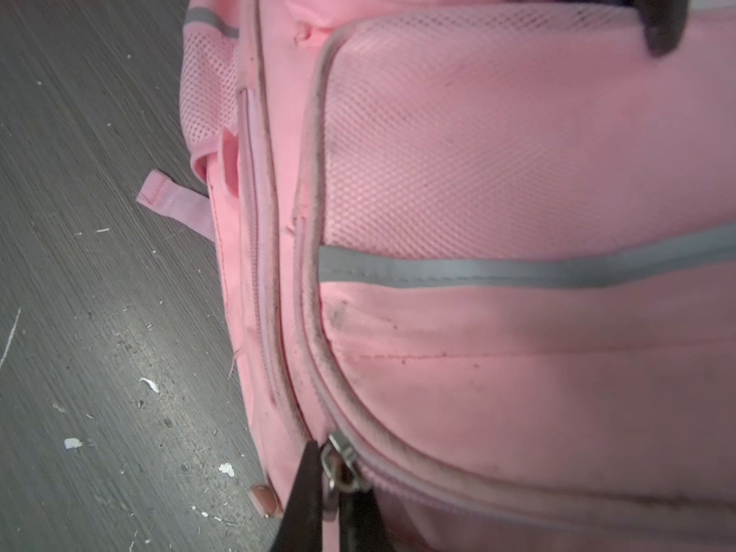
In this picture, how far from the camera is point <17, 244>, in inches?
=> About 7.9 inches.
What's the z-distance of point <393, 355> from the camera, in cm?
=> I'd estimate 8.6 centimeters.
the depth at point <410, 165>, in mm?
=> Estimated at 81 millimeters.
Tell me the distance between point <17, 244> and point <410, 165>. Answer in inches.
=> 11.7 inches or so.
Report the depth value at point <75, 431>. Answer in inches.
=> The camera is 7.4 inches from point <75, 431>.
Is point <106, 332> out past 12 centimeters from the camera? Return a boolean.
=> true
